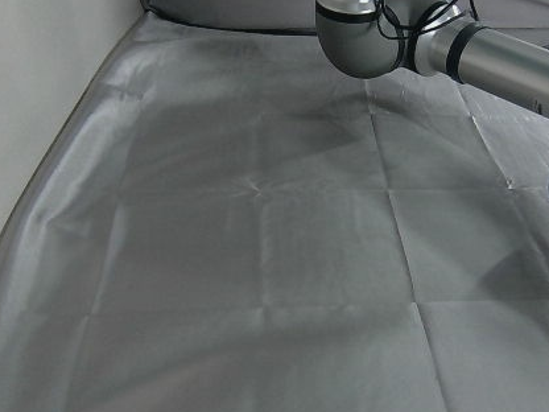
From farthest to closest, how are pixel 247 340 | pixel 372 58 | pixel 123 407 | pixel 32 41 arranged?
1. pixel 372 58
2. pixel 32 41
3. pixel 247 340
4. pixel 123 407

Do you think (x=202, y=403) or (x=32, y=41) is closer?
(x=202, y=403)

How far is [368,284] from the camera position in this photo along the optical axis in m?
0.704

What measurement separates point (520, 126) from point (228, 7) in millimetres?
641

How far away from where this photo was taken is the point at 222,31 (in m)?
1.225

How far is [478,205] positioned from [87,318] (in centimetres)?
51.5

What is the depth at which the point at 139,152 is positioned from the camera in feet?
2.888

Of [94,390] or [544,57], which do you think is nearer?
[94,390]

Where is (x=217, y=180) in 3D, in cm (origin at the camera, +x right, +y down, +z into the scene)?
(-7.8, -3.6, 84.9)

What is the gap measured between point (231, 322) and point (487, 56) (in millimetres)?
501

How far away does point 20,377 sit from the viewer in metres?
0.603

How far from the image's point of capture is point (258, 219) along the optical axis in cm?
78.8

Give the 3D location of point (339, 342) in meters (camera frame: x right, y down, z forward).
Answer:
(0.069, 0.142, 0.640)

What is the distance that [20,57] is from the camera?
2.375ft

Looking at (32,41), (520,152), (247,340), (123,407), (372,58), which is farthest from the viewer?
(520,152)

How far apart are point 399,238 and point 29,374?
1.432 ft

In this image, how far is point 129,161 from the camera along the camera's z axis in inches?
33.92

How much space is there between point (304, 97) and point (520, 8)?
57.2 centimetres

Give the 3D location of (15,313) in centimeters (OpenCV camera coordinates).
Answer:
(-26.3, 10.9, 65.3)

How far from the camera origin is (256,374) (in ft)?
2.001

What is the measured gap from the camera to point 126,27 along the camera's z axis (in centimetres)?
110.8

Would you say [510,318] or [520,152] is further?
[520,152]

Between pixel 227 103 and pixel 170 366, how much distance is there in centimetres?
50.5
